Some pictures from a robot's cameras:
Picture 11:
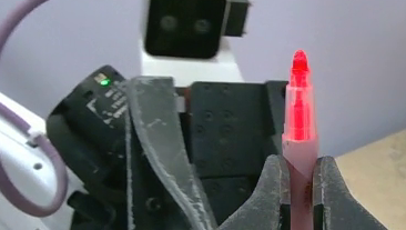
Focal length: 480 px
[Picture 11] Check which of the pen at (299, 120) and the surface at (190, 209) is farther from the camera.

surface at (190, 209)

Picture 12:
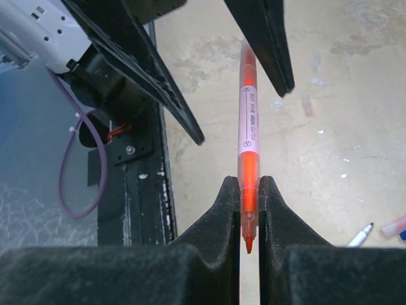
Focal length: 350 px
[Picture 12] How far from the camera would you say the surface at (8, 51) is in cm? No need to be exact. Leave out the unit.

79

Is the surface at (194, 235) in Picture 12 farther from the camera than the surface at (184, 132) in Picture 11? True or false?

False

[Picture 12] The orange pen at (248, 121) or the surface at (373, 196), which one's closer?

orange pen at (248, 121)

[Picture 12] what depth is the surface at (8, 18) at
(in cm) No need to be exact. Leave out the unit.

43

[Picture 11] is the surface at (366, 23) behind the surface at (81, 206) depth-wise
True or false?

True

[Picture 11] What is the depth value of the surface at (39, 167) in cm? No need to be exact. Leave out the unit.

38

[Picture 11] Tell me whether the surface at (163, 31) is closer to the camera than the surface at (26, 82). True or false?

True

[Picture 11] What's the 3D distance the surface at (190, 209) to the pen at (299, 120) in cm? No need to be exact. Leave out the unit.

8

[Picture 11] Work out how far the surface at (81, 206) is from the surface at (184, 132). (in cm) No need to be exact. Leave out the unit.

14

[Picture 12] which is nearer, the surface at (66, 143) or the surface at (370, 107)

surface at (370, 107)

